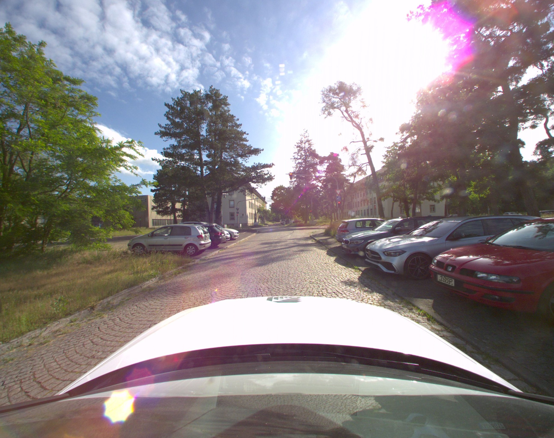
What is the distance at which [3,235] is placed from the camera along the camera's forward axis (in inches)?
369

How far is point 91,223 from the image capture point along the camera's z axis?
803 cm

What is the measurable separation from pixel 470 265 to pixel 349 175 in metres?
25.9

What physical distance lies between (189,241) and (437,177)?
2614 centimetres

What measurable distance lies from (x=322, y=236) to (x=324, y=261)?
34.5 ft

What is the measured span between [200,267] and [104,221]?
788 cm

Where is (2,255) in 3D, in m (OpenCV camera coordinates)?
(-10.39, 1.41, 7.74)

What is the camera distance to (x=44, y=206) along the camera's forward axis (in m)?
7.59

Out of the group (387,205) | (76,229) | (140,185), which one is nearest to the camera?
(76,229)

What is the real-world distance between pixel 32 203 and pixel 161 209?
1875 inches

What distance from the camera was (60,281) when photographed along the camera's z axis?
19.0 feet

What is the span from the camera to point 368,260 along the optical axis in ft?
19.7

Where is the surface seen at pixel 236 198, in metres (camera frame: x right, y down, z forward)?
(-12.76, -5.36, 59.13)

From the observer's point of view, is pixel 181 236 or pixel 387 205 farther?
pixel 387 205

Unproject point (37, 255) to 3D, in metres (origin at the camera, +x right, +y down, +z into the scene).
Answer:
(-9.34, 1.41, 7.94)

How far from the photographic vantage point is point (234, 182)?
1166 inches

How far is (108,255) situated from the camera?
27.7ft

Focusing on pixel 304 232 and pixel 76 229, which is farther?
pixel 304 232

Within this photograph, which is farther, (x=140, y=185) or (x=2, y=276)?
(x=140, y=185)

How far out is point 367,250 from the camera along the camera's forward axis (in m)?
6.15

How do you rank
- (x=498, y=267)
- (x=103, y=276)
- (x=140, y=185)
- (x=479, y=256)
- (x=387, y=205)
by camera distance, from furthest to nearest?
(x=387, y=205) → (x=140, y=185) → (x=103, y=276) → (x=479, y=256) → (x=498, y=267)

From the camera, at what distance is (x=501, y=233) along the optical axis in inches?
167

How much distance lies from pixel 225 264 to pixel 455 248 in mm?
6687
